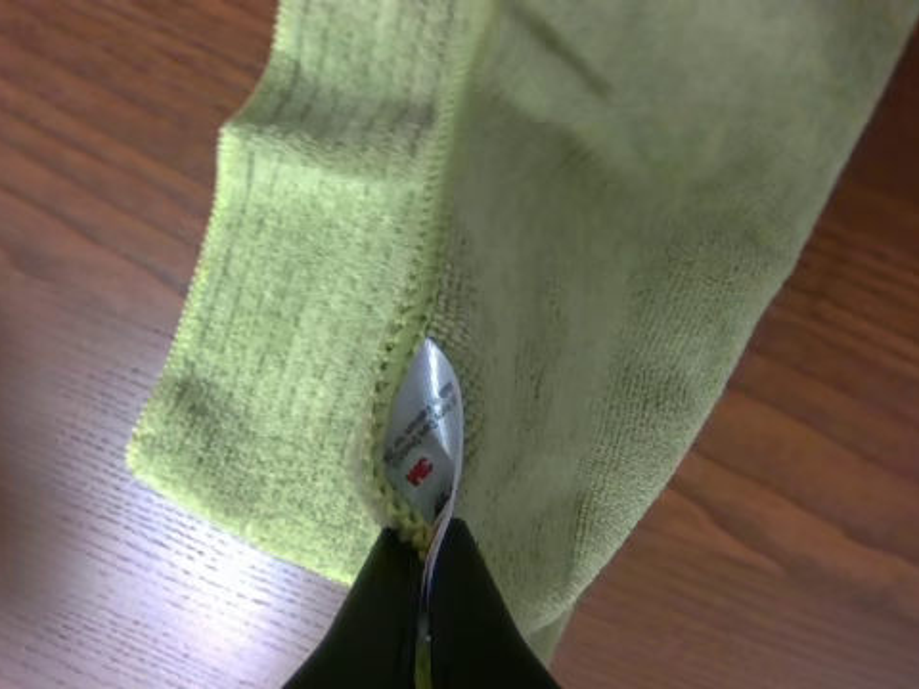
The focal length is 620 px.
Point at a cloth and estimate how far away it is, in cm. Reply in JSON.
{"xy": [527, 175], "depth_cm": 18.4}
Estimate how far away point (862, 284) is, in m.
0.20
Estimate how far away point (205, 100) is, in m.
0.20
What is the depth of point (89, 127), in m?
0.21
